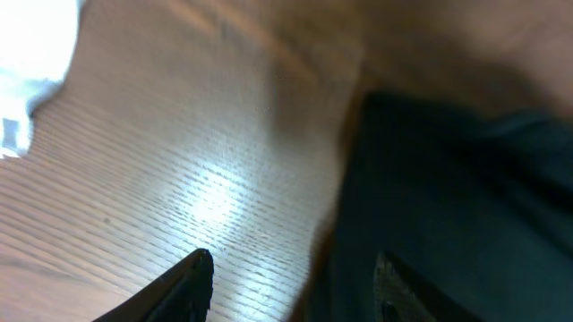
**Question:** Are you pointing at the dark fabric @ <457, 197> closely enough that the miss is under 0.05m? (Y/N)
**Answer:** N.

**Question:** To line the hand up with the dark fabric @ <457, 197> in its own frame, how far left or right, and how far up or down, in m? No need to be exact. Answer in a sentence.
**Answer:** You'd move 0.11m right and 0.03m down.

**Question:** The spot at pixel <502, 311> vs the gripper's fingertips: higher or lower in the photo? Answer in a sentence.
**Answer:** The spot at pixel <502, 311> is lower in the photo.

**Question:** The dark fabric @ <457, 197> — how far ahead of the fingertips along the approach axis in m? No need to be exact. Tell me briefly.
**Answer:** 0.08m along the approach axis.

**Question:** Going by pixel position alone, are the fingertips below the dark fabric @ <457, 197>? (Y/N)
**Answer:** Y.

